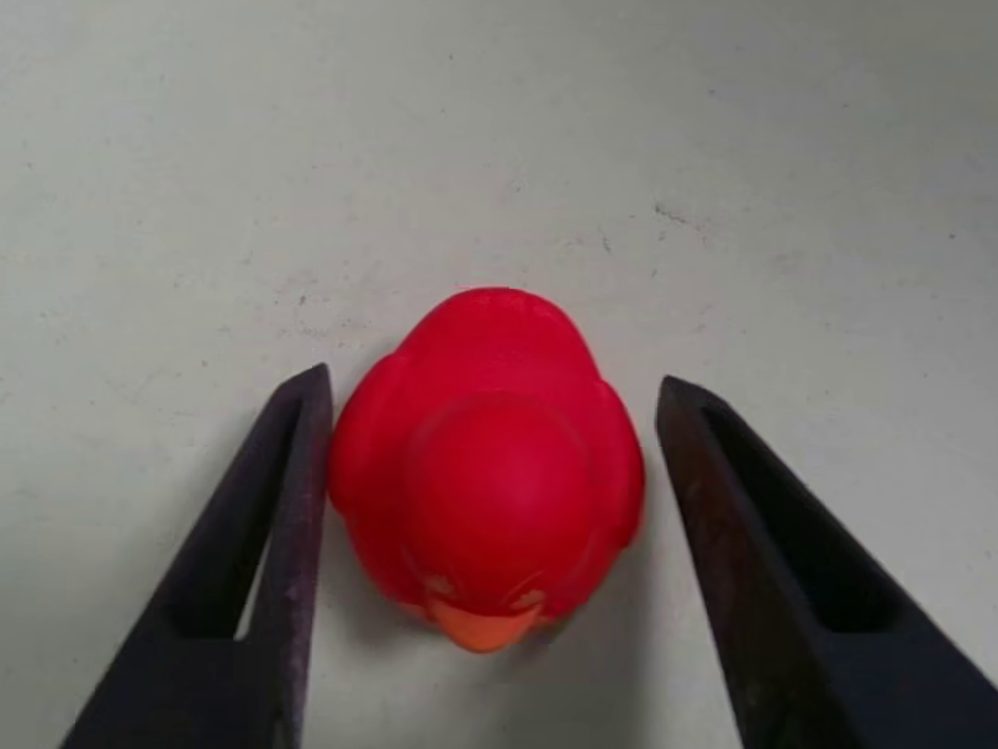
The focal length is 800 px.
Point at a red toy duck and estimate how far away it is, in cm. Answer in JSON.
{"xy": [494, 467], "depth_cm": 10.0}
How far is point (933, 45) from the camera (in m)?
0.162
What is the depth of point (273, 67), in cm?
15.7
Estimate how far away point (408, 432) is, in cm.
11.5
